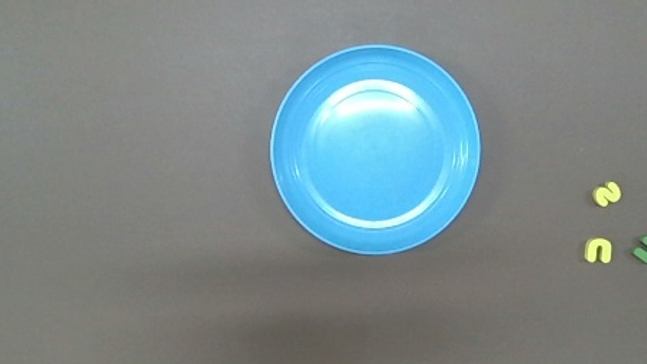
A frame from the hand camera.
### Could you tell me whether the blue plate near x=374, y=148 would fit into a gap 500mm wide? Reply YES or NO.
YES

### Need depth of the blue plate near x=374, y=148 from the camera. Use millimetres. Number only.
543

